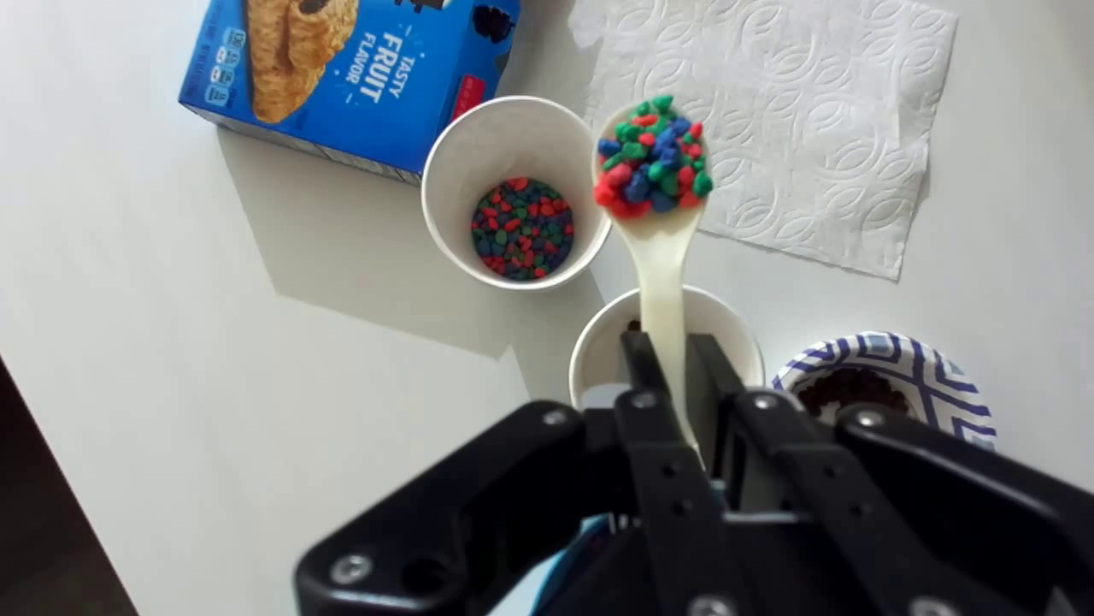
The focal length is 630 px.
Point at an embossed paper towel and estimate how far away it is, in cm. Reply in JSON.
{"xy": [807, 78], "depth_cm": 40.4}
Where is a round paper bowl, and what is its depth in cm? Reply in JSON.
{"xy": [947, 405], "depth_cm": 37.8}
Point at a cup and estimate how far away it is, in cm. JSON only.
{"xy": [518, 138], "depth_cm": 32.2}
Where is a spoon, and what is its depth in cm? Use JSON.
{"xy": [659, 233], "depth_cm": 18.5}
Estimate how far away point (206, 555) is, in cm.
38.6
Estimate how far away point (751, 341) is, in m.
0.283
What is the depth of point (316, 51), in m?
0.352
